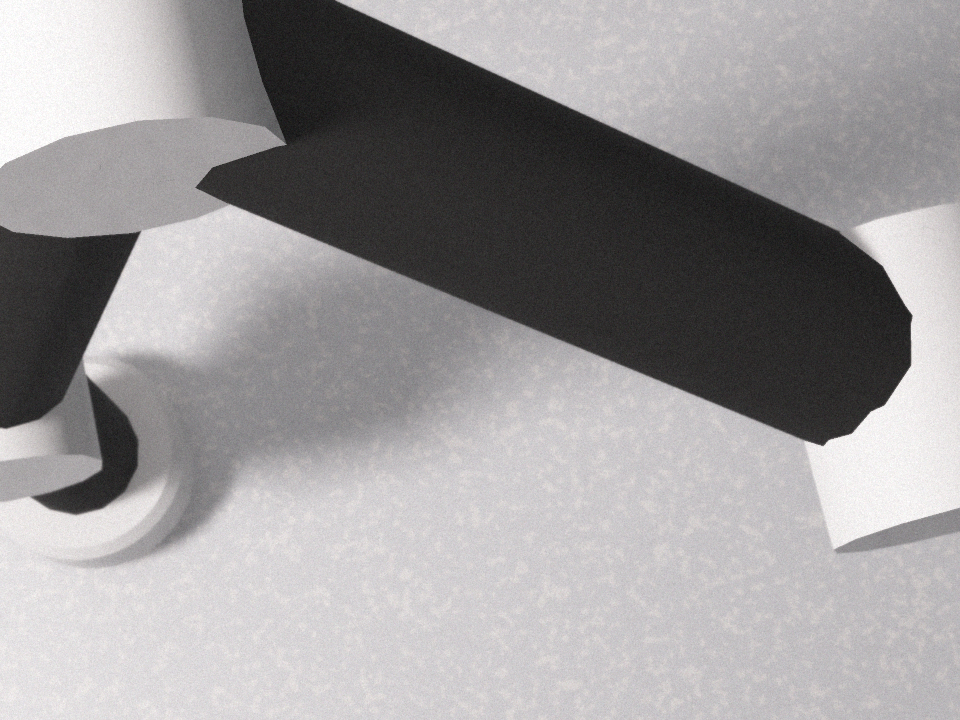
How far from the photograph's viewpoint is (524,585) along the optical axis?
74.3 cm

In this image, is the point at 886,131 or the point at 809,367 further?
the point at 886,131

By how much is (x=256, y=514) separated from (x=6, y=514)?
0.095 m

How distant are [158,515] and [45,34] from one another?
39.6 centimetres

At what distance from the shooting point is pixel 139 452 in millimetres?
722

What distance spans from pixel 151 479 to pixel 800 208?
0.915ft

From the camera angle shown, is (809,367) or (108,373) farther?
(108,373)

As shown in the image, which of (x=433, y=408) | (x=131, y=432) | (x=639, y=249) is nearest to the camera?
(x=639, y=249)

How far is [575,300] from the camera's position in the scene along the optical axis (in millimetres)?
392

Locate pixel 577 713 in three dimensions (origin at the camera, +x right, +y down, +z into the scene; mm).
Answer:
(37, 134, 732)

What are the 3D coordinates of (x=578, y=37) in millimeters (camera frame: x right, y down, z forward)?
(41, -133, 794)

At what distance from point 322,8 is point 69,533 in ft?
1.267

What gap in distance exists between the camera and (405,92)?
372 mm

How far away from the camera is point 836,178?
0.778m

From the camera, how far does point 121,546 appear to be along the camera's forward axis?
717mm

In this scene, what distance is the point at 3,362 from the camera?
1.658ft

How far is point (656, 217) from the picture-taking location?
0.391 metres

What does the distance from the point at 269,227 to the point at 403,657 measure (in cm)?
18.1

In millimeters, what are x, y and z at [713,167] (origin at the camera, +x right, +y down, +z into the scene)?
(95, -78, 780)

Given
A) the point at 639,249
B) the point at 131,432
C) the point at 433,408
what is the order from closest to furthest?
the point at 639,249, the point at 131,432, the point at 433,408

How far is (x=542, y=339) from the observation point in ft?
2.510

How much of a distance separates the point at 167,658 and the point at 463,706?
4.53 inches

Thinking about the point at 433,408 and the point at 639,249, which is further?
the point at 433,408
